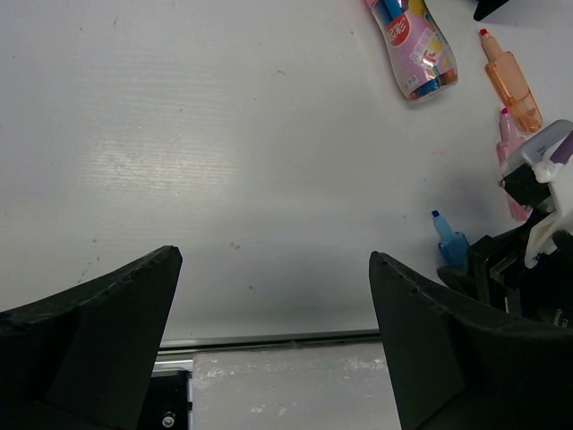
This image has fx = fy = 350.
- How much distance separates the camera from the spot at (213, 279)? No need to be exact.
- 0.31 metres
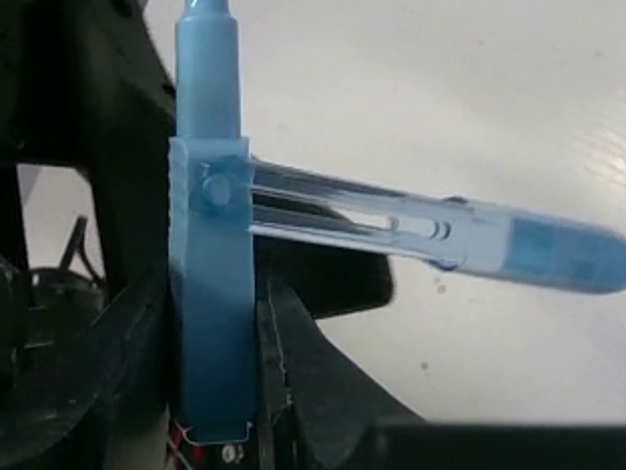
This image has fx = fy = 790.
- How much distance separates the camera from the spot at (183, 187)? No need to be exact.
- 0.12 metres
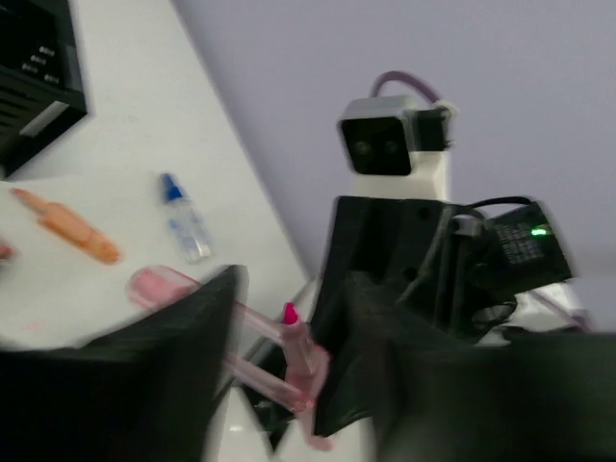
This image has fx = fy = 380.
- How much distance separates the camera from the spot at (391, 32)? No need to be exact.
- 0.67 metres
